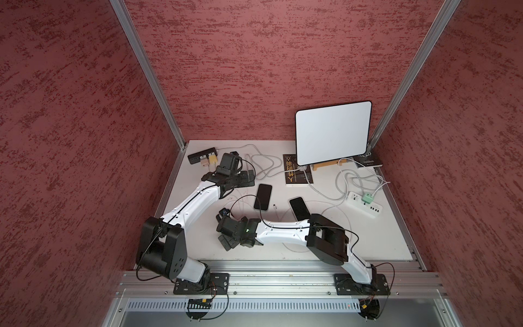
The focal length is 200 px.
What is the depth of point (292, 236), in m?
0.537
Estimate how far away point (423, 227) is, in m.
0.852
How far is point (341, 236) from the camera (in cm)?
53.6
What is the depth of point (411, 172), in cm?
92.8
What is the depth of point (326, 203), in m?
0.986
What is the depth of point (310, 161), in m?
1.058
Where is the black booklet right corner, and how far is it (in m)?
(369, 160), 1.142 m
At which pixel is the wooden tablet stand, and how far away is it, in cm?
(315, 167), 108.7 cm
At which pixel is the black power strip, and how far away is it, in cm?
(194, 158), 111.5 cm
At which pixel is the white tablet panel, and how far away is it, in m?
(333, 132), 1.028 m
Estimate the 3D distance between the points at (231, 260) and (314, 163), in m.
0.617
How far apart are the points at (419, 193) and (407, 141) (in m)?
0.252
